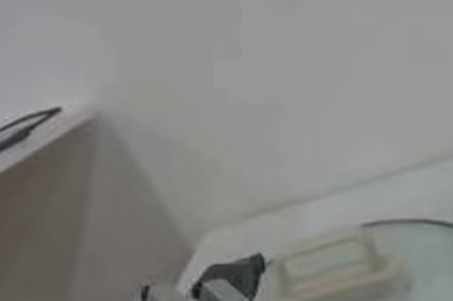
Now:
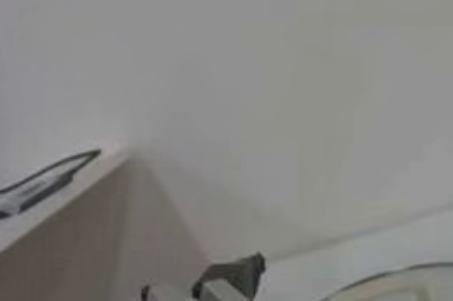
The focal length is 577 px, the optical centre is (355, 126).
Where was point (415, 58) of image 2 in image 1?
[376, 21]
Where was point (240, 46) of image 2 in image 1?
[202, 6]
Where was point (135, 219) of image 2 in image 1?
[98, 179]
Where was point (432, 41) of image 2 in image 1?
[394, 4]
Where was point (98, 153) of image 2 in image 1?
[58, 110]
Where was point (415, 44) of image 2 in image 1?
[376, 7]
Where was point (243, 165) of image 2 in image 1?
[206, 126]
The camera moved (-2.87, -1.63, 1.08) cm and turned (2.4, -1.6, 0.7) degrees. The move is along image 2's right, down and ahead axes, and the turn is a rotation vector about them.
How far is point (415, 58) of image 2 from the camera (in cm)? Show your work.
In image 1: (376, 21)
Lens distortion: small
Without the rotation = (376, 21) rotated by (-2.4, 1.6, -0.7) degrees = (391, 45)
Disparity in x = 391 - 415 = -24 px
Pixels from centre = 391 - 355 = 36 px
Depth = (focal length * move right - pixels from centre * move ahead) / disparity = (577 * (-2.87) - 36 * 1.08) / (-24) = (-1655.99 - 38.88) / (-24) = -1694.87 / (-24) = 70.6 cm
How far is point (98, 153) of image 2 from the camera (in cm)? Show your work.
In image 1: (58, 110)
Lens distortion: small
Without the rotation = (58, 110) rotated by (-2.4, 1.6, -0.7) degrees = (78, 138)
Disparity in x = 78 - 98 = -20 px
Pixels from centre = 78 - 355 = -277 px
Depth = (focal length * move right - pixels from centre * move ahead) / disparity = (577 * (-2.87) - (-277) * 1.08) / (-20) = (-1655.99 - (-299.16)) / (-20) = -1356.83 / (-20) = 67.8 cm
